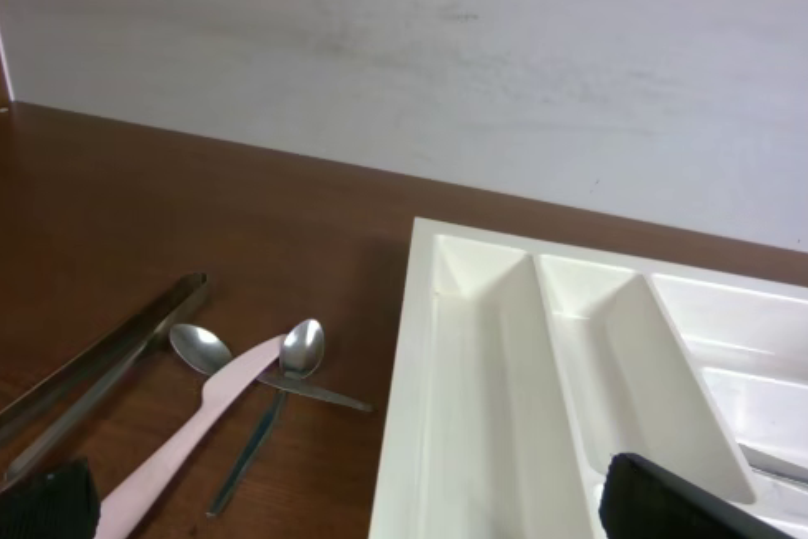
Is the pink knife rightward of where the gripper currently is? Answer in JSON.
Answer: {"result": false}
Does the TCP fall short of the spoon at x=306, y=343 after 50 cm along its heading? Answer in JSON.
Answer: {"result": false}
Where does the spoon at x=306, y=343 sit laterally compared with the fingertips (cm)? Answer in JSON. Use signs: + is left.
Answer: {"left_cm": 2.9}
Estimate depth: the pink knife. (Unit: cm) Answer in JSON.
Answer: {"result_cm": 25.0}
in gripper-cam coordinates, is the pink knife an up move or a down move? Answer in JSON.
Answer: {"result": "down"}
